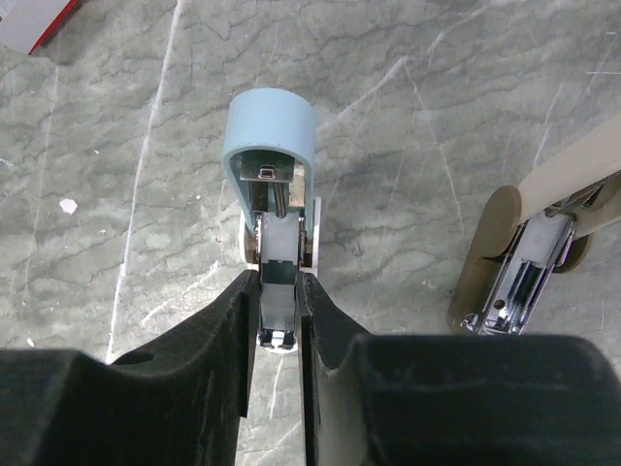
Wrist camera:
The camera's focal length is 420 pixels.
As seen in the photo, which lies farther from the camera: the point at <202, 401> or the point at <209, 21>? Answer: The point at <209, 21>.
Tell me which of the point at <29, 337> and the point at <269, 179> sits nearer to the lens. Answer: The point at <269, 179>.
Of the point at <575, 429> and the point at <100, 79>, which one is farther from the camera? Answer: The point at <100, 79>.
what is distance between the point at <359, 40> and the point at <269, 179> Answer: 75 mm.
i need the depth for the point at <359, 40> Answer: 151 mm.
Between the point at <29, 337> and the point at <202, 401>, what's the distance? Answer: 156 mm.
